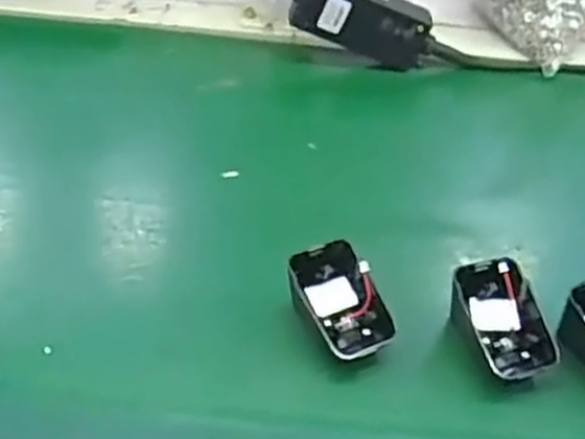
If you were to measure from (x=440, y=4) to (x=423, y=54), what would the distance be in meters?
0.15

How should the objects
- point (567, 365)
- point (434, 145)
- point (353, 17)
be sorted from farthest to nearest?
1. point (434, 145)
2. point (353, 17)
3. point (567, 365)

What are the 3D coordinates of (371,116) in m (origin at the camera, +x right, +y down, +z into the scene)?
(0.074, -0.096, 0.716)

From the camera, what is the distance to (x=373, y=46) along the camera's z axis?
2.171 feet

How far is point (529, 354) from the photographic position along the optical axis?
0.43m

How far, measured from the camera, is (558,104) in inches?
28.29

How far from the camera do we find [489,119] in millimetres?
705

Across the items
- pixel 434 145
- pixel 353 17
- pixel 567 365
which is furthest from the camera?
pixel 434 145

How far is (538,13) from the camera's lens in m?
0.68

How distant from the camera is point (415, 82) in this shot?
2.293 ft

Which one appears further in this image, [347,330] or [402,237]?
[402,237]

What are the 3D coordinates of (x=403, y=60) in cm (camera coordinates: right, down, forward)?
(9.8, -14.0, 67.2)

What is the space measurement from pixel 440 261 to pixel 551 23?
0.787 feet

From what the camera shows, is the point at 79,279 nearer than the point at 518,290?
No

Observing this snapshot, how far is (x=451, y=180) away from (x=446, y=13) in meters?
0.19

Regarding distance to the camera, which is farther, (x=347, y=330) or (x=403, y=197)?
(x=403, y=197)

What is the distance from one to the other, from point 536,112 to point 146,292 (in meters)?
0.41

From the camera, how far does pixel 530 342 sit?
1.427 ft

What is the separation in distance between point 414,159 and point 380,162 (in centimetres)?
3.1

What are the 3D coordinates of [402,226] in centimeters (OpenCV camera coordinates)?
(10.6, 0.6, 73.6)

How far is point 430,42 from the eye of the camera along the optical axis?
2.223 ft

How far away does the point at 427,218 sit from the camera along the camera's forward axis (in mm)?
733

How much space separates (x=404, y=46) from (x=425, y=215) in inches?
6.52
